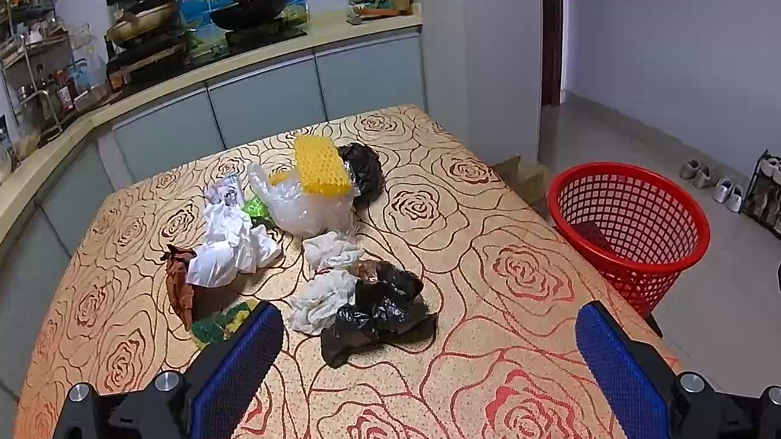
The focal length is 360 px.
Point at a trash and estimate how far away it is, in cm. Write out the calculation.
Pixel: (327, 251)
Edge pixels: (304, 254), (361, 249)
Apparent span = √((361 - 304)² + (254 - 249)²) = 57 px
Physical span ≈ 5.0 cm
Distance = focal length × physical span / apparent span = 360 × 5.0 / 57 = 31.6 cm
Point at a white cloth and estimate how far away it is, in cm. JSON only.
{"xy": [232, 249], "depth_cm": 29.8}
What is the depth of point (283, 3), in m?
1.115
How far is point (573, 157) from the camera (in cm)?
181.4
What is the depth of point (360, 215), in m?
0.398
